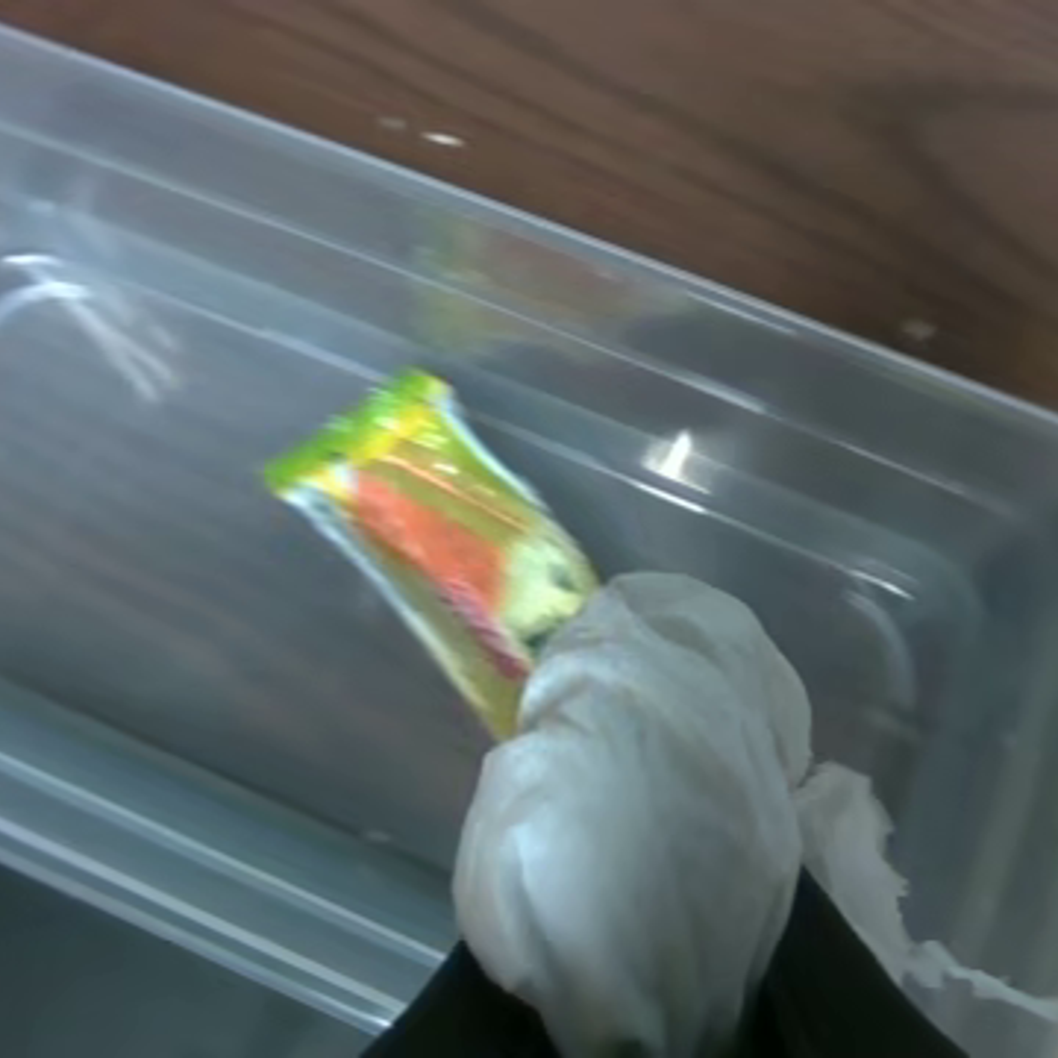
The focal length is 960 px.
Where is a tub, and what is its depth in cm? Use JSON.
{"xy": [57, 442], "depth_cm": 26.8}
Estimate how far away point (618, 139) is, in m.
0.31
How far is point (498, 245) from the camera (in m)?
0.20
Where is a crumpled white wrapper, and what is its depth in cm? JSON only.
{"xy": [642, 794], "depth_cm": 7.4}
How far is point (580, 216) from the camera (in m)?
0.30
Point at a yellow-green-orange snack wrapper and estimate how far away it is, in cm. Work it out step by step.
Pixel: (436, 545)
Edges: (389, 599), (518, 483)
Size in the image = sqrt((518 - 389)**2 + (599 - 483)**2) = 173 px
Actual size ~ 4.5 cm
Distance = focal length * actual size / size in the image = 960 * 4.5 / 173 = 25.0 cm
